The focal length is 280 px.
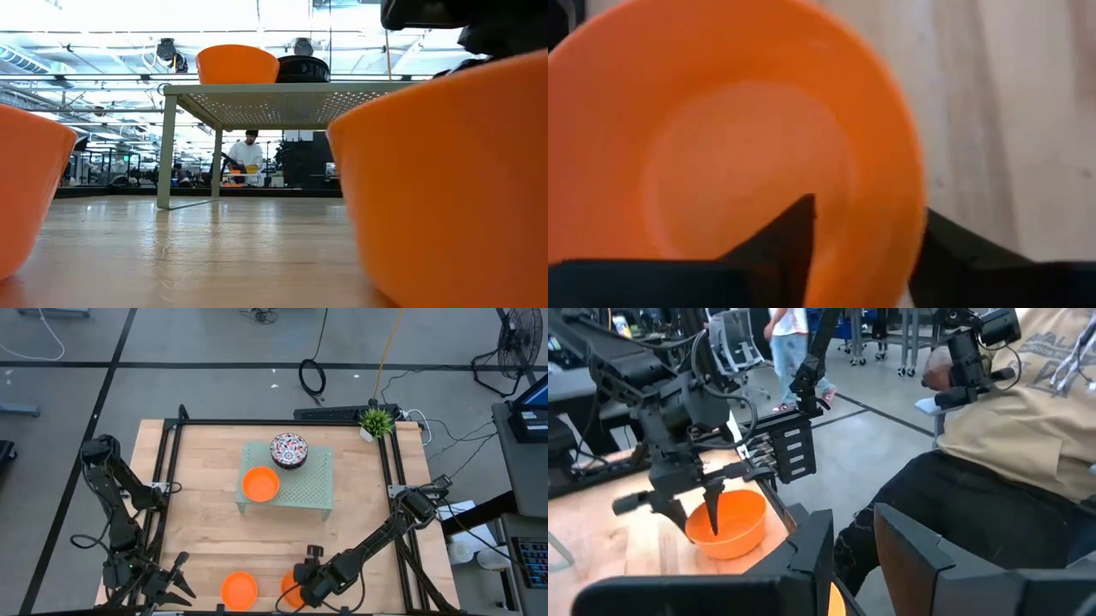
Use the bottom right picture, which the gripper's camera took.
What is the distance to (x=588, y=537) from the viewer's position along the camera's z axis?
500 mm

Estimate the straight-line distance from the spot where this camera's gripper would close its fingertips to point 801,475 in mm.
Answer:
780

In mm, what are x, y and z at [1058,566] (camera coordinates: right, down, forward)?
(365, 157, 426)

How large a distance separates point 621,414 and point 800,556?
1090 mm

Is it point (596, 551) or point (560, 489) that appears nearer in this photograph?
point (596, 551)

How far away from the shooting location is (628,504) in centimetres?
35.5

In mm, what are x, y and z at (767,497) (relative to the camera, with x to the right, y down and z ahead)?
(-111, 64, 545)

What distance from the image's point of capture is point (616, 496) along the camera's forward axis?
60.9 cm

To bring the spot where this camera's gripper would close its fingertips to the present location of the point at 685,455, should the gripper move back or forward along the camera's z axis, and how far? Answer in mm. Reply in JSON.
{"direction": "forward", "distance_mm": 234}

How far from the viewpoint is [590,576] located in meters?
0.416

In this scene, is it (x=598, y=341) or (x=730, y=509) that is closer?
(x=598, y=341)

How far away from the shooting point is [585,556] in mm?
456

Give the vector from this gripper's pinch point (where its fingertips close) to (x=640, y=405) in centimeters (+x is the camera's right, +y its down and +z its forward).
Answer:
(-23.6, -9.3, 22.8)

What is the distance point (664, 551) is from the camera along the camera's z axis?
0.450 metres

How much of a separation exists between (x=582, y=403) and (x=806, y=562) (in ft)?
3.511

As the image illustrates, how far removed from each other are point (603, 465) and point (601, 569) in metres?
0.355

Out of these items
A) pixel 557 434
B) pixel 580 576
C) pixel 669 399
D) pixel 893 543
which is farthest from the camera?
pixel 557 434

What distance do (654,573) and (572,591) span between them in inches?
4.35

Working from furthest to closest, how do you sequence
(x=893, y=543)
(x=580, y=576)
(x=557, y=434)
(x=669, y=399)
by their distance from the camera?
(x=557, y=434) > (x=580, y=576) > (x=669, y=399) > (x=893, y=543)

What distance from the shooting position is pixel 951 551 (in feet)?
0.219

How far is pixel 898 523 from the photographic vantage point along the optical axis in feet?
0.280

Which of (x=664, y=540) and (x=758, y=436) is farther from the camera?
(x=758, y=436)

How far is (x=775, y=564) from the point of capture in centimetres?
6.2

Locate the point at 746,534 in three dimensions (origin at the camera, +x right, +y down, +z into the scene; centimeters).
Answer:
(-10.8, 9.7, 38.9)

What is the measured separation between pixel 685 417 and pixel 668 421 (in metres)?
0.024

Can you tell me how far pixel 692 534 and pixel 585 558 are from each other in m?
0.219

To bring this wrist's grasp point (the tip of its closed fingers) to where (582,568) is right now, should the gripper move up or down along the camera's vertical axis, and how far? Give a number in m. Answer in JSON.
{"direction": "down", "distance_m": 0.145}
